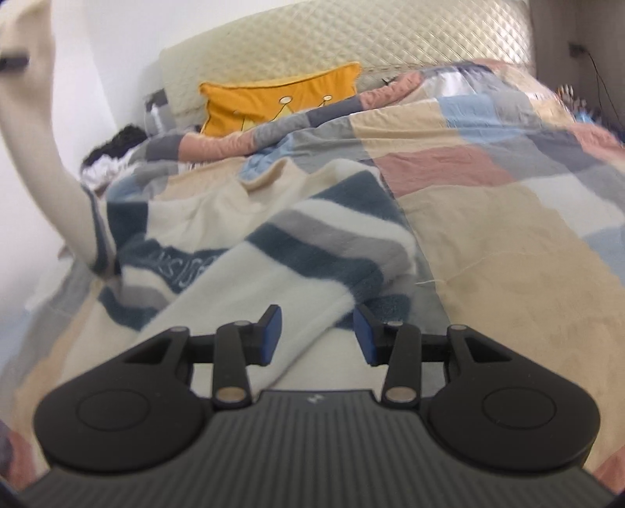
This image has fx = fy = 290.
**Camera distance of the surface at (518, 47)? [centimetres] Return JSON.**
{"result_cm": 87.1}

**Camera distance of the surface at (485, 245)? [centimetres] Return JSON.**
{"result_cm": 30.3}

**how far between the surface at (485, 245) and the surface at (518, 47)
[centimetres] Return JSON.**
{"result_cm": 130.3}

